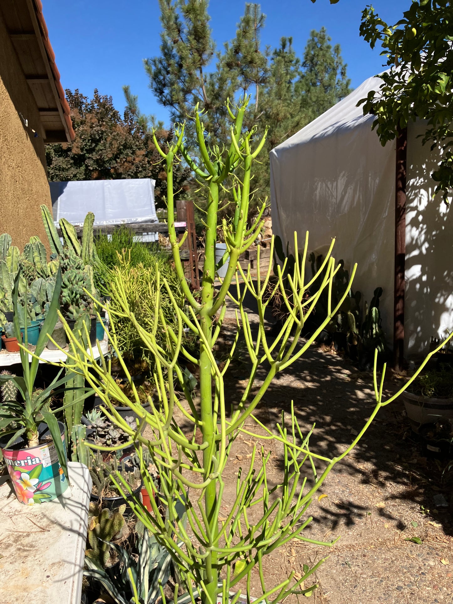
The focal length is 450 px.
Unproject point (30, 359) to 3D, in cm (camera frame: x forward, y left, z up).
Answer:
(302, 133, -39)

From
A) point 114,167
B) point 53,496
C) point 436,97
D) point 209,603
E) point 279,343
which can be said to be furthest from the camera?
point 114,167

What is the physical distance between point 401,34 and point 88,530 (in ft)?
12.0

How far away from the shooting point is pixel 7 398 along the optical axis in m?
2.71

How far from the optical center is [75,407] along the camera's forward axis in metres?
2.80

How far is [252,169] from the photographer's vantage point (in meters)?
12.8

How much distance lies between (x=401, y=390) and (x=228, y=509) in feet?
8.06

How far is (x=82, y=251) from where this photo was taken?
4.86 m

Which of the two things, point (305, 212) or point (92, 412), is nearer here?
point (92, 412)

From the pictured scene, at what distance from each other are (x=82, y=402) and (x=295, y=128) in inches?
473

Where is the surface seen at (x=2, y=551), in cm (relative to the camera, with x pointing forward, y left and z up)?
(159, 80, -89)

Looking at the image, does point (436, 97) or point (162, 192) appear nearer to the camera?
point (436, 97)

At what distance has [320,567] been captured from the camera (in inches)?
98.9

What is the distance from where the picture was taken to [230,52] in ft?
40.4

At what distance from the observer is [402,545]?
8.66 feet

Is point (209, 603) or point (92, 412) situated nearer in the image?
point (209, 603)

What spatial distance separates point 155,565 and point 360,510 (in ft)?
5.10

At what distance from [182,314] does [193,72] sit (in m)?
13.0

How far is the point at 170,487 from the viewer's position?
3.81 feet

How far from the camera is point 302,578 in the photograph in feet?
3.56

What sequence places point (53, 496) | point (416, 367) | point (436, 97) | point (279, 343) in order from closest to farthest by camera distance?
point (53, 496) → point (436, 97) → point (416, 367) → point (279, 343)

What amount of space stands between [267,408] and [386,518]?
67.4 inches

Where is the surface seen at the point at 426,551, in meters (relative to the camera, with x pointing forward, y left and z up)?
(2.58, -1.15, -1.44)
